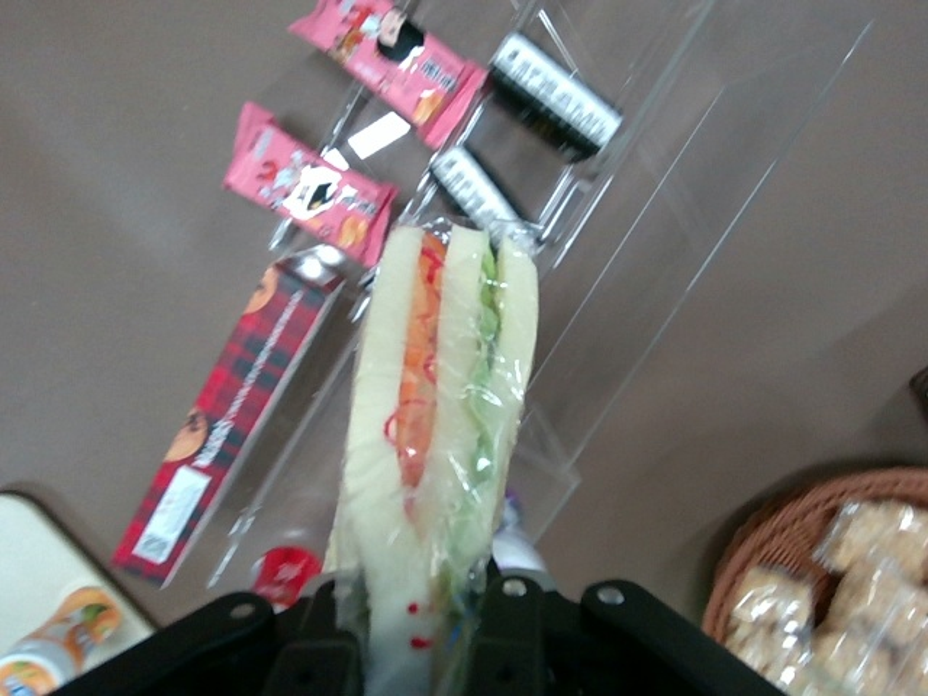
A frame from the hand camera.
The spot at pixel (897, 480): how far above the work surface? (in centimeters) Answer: 5.5
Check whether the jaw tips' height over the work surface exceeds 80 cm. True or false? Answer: False.
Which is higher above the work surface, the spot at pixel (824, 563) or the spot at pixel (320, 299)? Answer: spot at pixel (320, 299)
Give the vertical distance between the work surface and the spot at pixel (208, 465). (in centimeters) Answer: 11.2
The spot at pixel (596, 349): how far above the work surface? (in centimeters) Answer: 0.0
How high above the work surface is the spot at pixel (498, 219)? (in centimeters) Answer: 14.4
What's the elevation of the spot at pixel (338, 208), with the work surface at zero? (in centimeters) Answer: 6.7
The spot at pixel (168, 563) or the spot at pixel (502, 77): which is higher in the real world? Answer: spot at pixel (502, 77)
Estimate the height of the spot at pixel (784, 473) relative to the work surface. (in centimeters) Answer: 0.0
